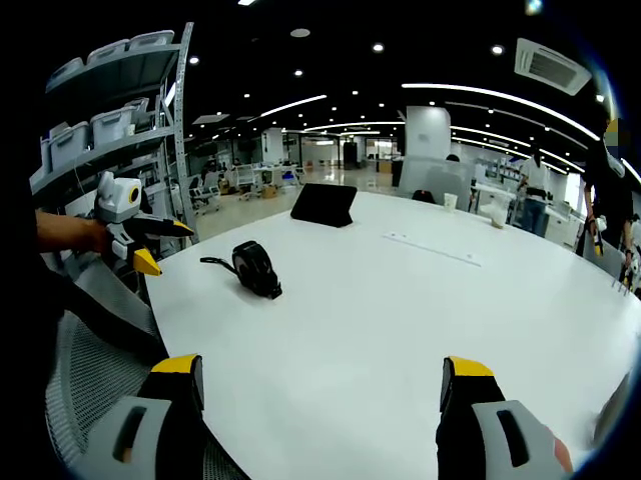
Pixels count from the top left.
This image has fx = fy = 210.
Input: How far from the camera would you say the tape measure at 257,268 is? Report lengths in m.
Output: The tape measure at 257,268 has a depth from the camera of 0.34 m.
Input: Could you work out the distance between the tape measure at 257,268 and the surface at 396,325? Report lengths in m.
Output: The actual distance between the tape measure at 257,268 and the surface at 396,325 is close to 0.24 m.
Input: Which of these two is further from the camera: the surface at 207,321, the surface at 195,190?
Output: Measured from the camera, the farther of the surface at 207,321 and the surface at 195,190 is the surface at 195,190.
